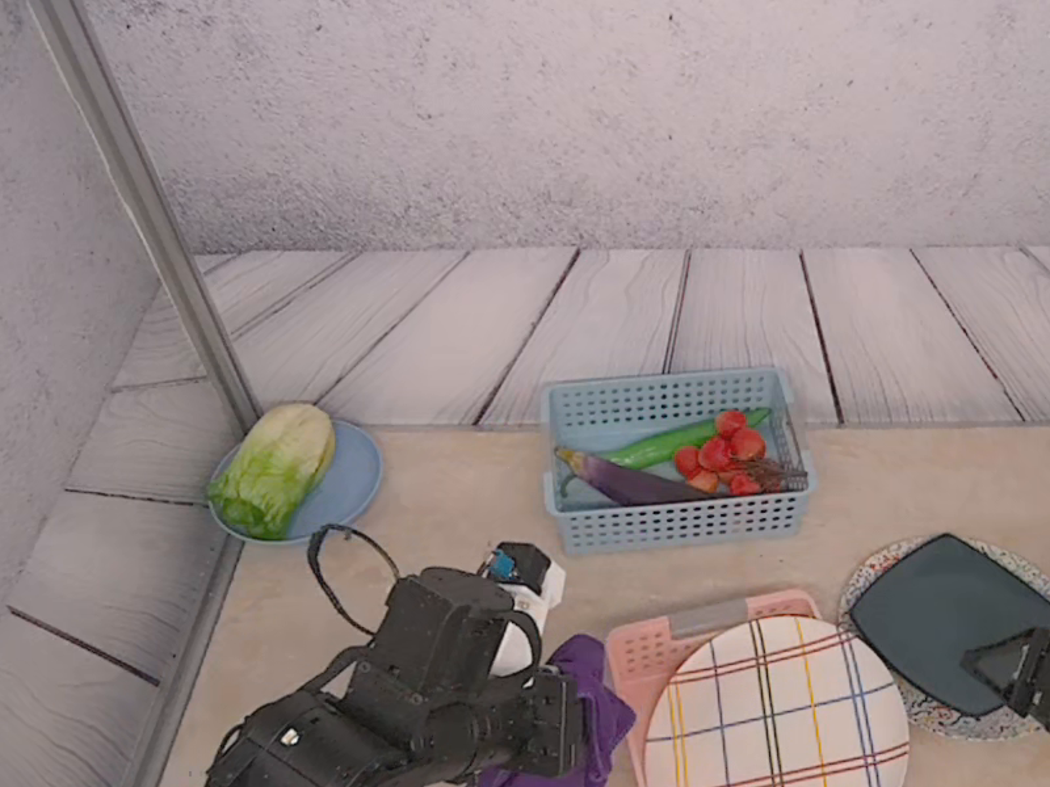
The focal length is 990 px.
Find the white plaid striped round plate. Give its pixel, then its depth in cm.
(777, 753), 90.5 cm
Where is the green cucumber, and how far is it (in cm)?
(647, 454), 118.4 cm
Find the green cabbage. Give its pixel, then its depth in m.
(294, 443), 1.149 m
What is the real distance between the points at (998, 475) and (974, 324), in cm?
18.5
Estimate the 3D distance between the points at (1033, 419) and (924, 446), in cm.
15.7
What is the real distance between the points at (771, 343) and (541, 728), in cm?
66.8
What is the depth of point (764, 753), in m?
0.91
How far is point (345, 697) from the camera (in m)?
0.55
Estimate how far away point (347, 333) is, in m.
1.17
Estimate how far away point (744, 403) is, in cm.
122.3
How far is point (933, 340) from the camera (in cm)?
117.0
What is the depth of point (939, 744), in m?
0.96
